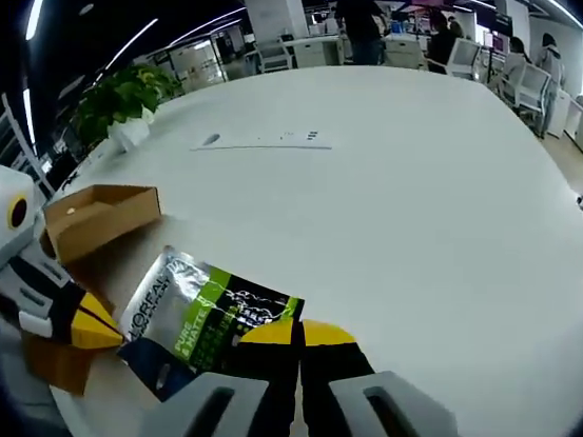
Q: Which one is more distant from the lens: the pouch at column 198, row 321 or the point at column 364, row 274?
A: The point at column 364, row 274.
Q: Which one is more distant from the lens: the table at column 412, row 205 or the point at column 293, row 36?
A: The point at column 293, row 36.
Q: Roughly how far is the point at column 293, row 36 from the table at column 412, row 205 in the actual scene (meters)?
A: 5.420 m.
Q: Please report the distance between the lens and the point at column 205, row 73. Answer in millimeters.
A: 4865 mm.
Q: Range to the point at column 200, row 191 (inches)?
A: 11.5 in.
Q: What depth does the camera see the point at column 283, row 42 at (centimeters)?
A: 234.6 cm.
